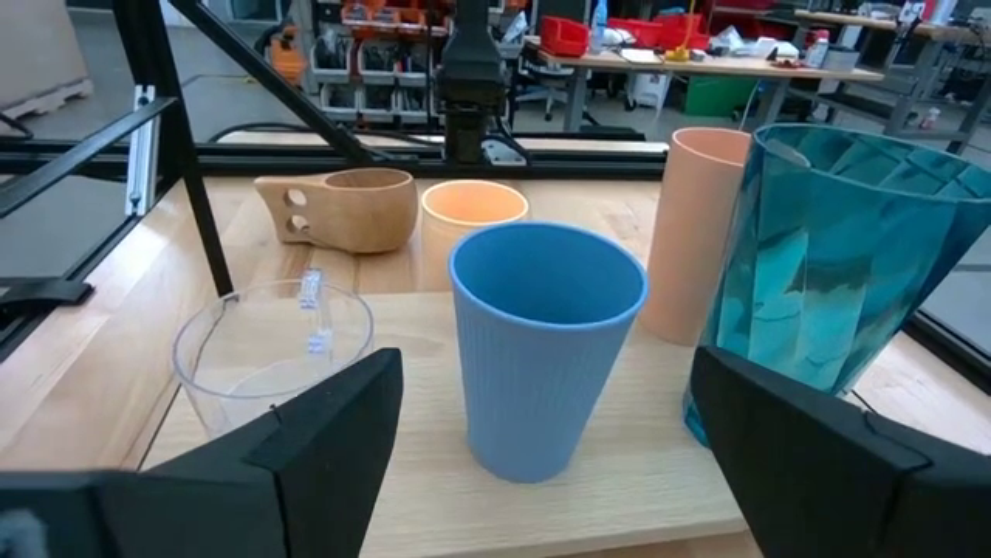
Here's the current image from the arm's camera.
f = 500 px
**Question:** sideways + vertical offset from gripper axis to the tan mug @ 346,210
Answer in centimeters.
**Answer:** Left: 15.2 cm / down: 4.5 cm

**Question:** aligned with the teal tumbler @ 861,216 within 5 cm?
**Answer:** No

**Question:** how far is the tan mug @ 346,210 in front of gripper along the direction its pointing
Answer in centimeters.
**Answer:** 35.7 cm

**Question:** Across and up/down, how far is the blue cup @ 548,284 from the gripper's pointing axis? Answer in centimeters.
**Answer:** Right: 1.4 cm / down: 3.4 cm

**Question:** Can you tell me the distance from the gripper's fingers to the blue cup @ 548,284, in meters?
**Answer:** 0.142 m

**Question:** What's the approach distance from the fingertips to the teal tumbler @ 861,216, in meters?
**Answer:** 0.075 m

